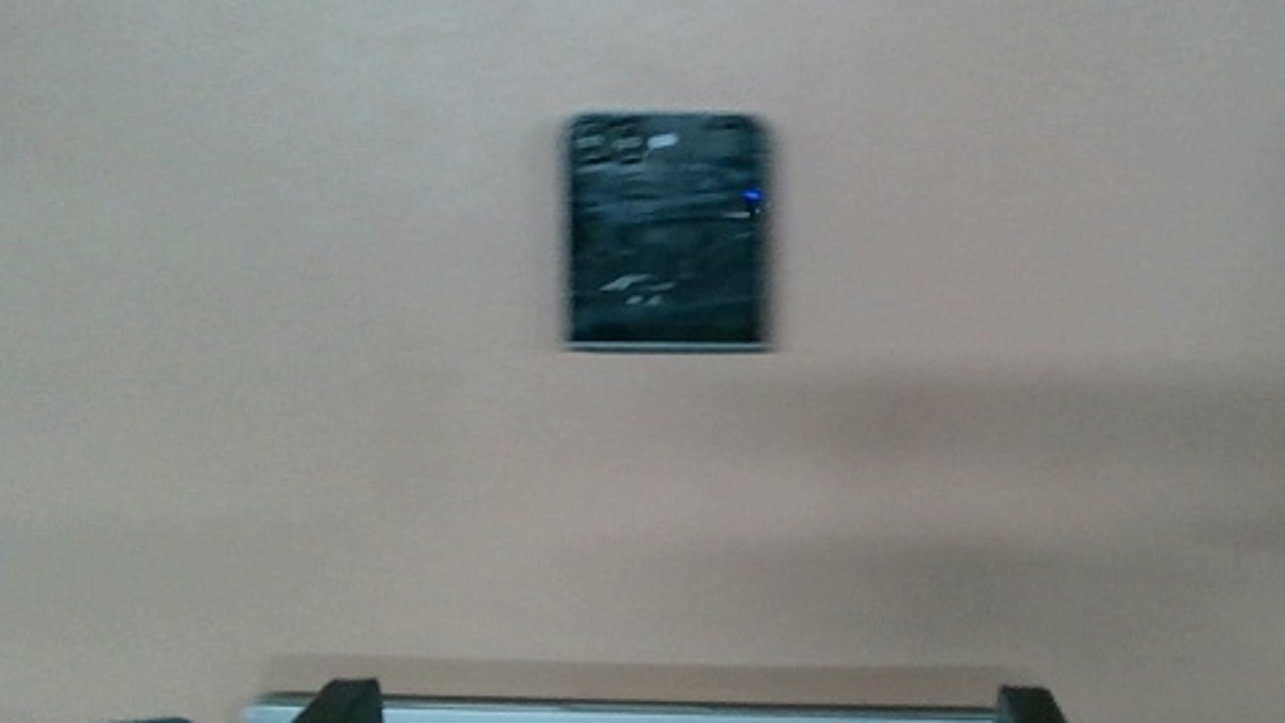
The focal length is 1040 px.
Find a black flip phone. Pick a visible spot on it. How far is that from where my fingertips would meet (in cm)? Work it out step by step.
Where the fingertips would meet: pixel (699, 713), depth ≈ 16.4 cm
Black flip phone: pixel (668, 184), depth ≈ 37.2 cm
Ahead = object depth - fingertip depth = 37.2 - 16.4 = 20.8 cm
Right of the fingertips ≈ -2.5 cm
Down from the fingertips ≈ -11.4 cm
Total distance = √(ahead² + right² + down²) = √(20.8² + (-2.5)² + (-11.4)²) = 23.9 cm
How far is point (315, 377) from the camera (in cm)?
38.3
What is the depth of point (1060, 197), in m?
0.374
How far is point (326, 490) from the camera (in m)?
0.391
